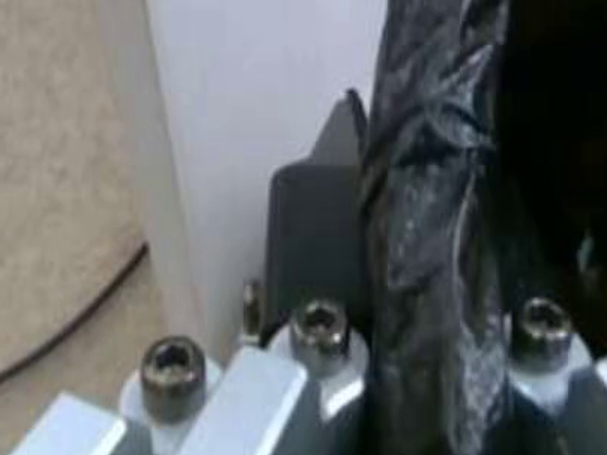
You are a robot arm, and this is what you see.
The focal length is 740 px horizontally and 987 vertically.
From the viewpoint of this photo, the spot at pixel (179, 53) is 210 mm away.
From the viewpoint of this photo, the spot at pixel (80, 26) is 683 mm away.
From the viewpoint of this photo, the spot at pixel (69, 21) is 686 mm away.
